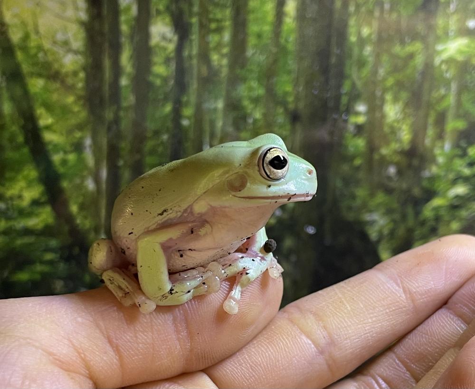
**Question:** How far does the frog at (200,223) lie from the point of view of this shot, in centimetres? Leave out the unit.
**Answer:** 12.4

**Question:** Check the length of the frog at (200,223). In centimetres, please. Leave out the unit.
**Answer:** 5.0

